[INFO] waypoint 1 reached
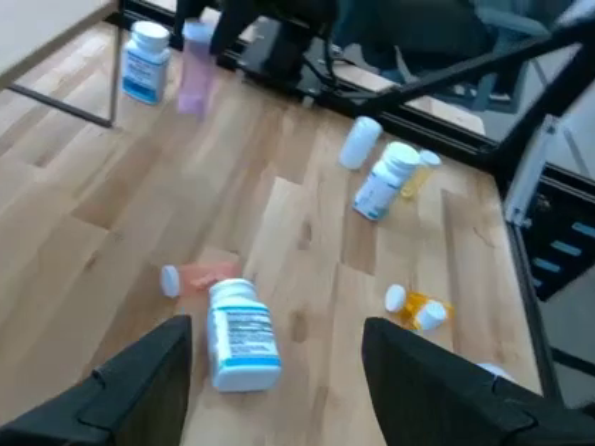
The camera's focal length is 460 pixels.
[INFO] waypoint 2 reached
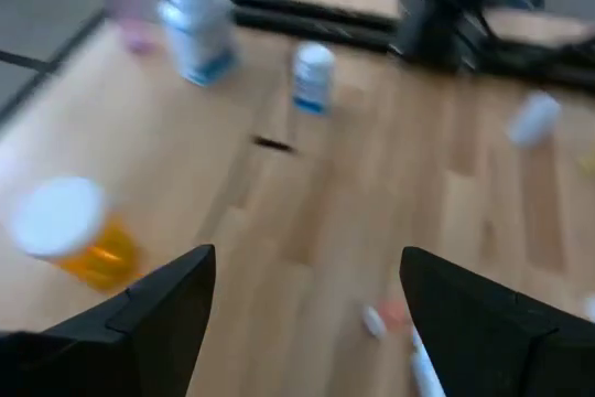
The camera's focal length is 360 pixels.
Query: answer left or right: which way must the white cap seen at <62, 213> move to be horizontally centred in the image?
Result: right
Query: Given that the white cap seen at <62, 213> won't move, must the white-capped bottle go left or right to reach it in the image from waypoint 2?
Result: left
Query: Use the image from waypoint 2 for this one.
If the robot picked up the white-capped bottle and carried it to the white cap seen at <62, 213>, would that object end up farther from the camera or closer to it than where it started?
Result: closer
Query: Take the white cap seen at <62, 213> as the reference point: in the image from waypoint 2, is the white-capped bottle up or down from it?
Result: up
